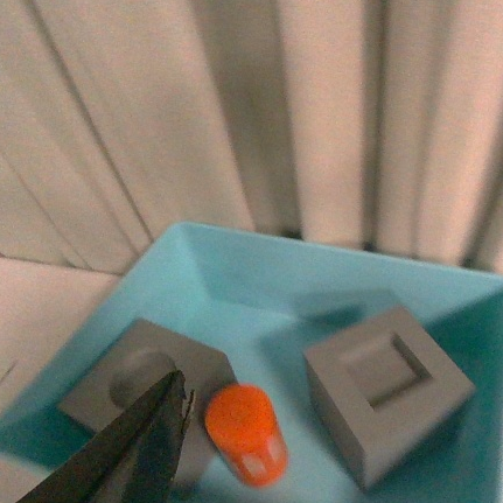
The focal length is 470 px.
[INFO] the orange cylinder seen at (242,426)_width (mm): 40
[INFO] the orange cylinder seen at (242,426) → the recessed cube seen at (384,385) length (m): 0.099
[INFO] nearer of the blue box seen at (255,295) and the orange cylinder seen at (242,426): orange cylinder
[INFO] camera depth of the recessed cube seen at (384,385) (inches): 12.5
